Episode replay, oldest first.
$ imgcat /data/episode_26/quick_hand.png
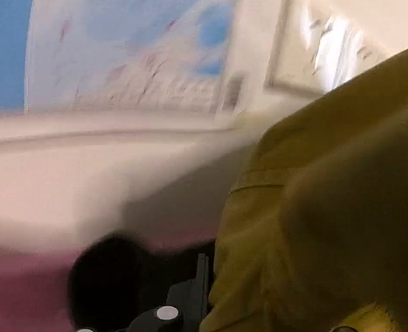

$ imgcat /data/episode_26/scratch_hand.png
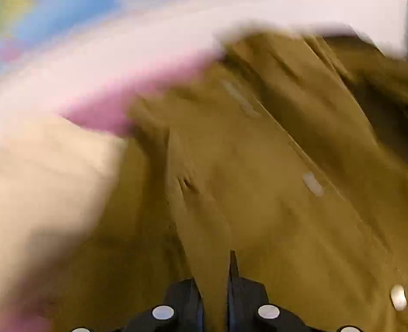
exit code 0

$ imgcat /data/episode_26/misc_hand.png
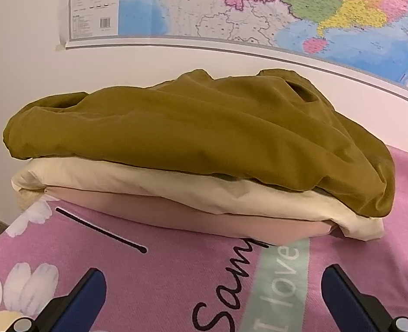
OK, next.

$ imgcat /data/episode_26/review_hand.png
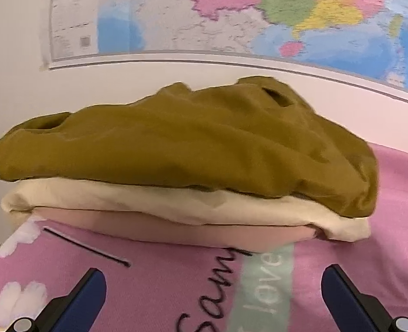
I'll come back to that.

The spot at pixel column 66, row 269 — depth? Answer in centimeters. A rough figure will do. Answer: around 21 centimeters
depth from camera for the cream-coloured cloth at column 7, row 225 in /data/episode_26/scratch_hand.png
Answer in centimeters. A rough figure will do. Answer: around 20 centimeters
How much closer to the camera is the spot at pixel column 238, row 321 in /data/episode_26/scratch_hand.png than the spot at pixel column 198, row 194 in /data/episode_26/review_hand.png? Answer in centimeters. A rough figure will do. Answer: 15 centimeters
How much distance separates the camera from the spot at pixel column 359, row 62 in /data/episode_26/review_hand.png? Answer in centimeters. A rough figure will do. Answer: around 35 centimeters
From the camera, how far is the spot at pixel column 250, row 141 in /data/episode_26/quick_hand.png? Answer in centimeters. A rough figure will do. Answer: around 23 centimeters
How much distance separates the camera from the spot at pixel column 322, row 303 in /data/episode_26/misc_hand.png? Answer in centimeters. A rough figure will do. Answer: around 19 centimeters
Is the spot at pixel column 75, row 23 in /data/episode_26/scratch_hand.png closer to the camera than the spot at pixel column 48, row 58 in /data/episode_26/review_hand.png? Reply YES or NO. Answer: YES
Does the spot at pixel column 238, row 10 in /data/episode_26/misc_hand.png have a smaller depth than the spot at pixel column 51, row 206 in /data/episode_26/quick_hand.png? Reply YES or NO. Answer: NO
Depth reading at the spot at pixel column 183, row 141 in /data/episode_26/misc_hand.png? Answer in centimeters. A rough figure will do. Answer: around 22 centimeters
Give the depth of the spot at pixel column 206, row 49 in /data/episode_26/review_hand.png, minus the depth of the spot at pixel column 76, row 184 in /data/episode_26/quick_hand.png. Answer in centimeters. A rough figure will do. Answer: 24 centimeters
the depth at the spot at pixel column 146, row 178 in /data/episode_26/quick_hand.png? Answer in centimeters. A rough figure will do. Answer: around 21 centimeters
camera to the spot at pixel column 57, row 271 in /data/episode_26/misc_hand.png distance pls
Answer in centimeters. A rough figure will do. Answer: around 20 centimeters
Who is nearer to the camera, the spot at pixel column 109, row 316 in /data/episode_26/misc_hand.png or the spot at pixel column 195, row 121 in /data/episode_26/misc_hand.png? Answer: the spot at pixel column 109, row 316 in /data/episode_26/misc_hand.png
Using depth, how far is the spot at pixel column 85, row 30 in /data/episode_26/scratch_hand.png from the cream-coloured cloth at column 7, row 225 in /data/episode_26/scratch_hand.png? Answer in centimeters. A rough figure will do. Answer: around 28 centimeters
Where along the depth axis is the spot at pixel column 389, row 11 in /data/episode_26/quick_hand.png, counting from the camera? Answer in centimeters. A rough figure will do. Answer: around 22 centimeters
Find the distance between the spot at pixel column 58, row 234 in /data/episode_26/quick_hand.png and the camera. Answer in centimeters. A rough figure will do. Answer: around 19 centimeters
